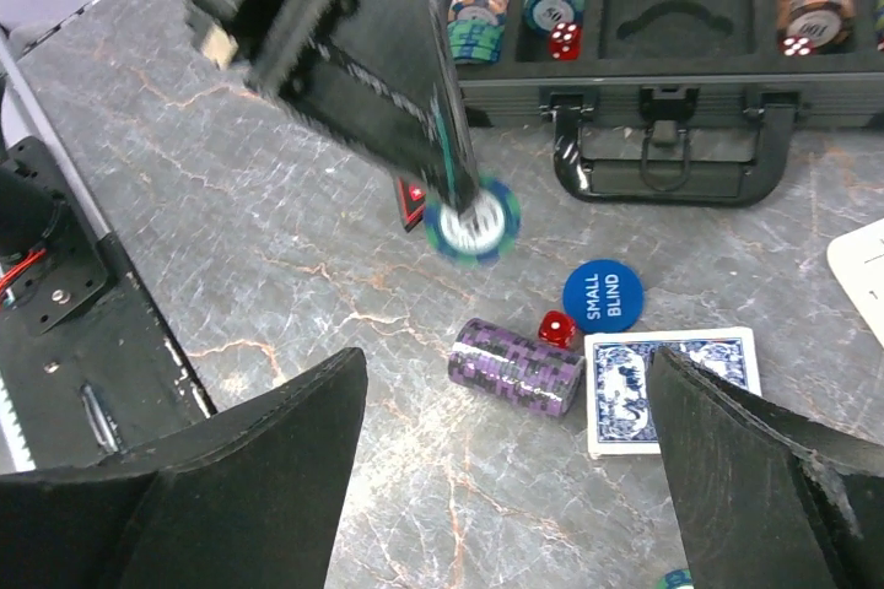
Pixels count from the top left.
Q: lateral offset of the red die at pixel (x=555, y=331) from the end effector's fingertips. Report lengths in mm. Leave out the unit. Count right as positive. 27
How far apart sideways are the gripper tips and the blue-backed card deck at pixel (x=620, y=428), and in what direction (mm)? Leave out the unit. Count right as positive. 59
Where along the depth axis is the red die at pixel (x=555, y=331), counting from the camera (mm)? Leave out the unit. 307
how far till the fingertips are even with the blue-backed card deck at pixel (x=620, y=428)
Report lengths in mm. Leave out the unit. 41
